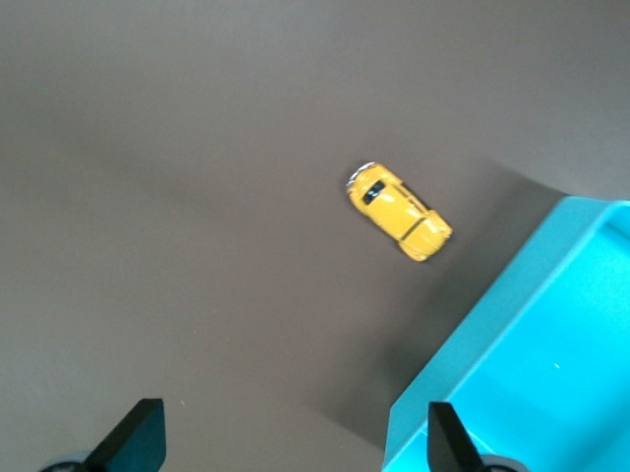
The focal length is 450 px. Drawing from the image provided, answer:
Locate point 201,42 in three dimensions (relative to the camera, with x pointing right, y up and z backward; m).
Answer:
(-0.107, 0.183, -0.432)

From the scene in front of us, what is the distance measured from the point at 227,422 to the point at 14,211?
33.7 cm

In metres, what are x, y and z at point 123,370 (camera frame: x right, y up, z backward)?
(-0.226, -0.159, -0.531)

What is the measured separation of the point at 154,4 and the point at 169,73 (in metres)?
0.062

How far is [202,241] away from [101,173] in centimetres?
12.6

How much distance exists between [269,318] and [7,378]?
1.136 ft

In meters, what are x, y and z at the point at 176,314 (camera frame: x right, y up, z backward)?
(-0.154, -0.088, -0.504)

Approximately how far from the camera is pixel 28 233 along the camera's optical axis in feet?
1.653

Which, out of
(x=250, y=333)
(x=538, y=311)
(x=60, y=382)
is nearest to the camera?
(x=538, y=311)

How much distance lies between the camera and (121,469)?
0.388 ft

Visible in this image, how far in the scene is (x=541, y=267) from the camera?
34.9 centimetres

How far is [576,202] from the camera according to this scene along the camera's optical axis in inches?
14.99

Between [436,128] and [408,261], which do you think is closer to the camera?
[436,128]

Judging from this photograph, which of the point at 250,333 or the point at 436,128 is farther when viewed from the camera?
the point at 250,333

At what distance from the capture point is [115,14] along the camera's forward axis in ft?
1.432

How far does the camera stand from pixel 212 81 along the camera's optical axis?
43.9 centimetres

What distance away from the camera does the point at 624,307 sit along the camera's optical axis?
434 mm

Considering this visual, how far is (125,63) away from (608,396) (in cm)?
59.9

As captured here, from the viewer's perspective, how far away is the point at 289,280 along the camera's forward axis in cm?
47.8

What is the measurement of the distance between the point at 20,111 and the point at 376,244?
1.281 feet

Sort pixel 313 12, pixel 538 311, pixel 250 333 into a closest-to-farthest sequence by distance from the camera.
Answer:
pixel 313 12 → pixel 538 311 → pixel 250 333

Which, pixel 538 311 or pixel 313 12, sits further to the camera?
pixel 538 311

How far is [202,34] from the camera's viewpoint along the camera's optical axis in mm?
430
